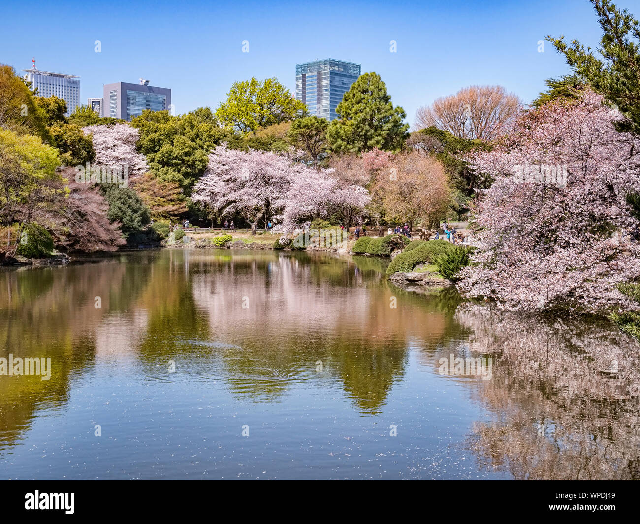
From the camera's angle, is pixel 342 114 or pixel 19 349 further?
pixel 342 114

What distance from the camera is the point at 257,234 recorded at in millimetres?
51938

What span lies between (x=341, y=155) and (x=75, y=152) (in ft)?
70.8

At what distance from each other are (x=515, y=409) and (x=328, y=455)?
317 cm

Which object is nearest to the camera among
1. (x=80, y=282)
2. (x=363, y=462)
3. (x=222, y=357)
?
(x=363, y=462)

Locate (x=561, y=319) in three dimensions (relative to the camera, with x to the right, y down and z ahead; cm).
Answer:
(619, 148, 1566)

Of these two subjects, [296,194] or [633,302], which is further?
[296,194]

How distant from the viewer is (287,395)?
959cm

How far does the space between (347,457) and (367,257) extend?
32717 millimetres

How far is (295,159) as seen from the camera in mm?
56344

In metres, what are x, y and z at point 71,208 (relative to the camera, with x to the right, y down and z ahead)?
(-13.96, -3.03, 34.41)

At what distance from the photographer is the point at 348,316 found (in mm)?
16625

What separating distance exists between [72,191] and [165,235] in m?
14.9

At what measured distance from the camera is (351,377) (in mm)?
10602

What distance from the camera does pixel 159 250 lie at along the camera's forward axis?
145ft

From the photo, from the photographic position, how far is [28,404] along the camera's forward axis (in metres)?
9.13

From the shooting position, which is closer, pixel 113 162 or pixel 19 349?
pixel 19 349

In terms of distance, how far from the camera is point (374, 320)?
52.9 feet

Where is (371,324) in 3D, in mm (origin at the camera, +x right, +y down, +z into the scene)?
(1313, 1587, 15469)

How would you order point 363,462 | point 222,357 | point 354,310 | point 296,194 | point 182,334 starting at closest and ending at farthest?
point 363,462, point 222,357, point 182,334, point 354,310, point 296,194

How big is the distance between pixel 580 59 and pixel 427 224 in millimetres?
35972

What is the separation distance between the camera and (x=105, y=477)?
6.61 m

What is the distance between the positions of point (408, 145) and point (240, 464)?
176ft
